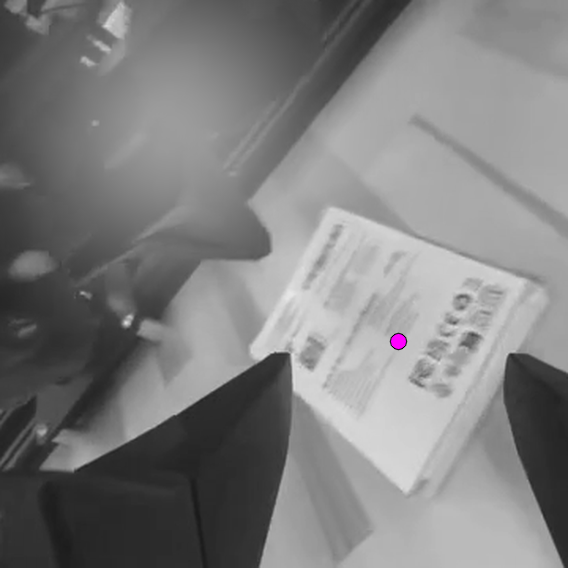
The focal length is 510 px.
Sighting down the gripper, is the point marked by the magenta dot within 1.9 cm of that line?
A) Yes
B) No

B)

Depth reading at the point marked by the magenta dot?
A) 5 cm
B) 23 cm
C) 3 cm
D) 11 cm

B)

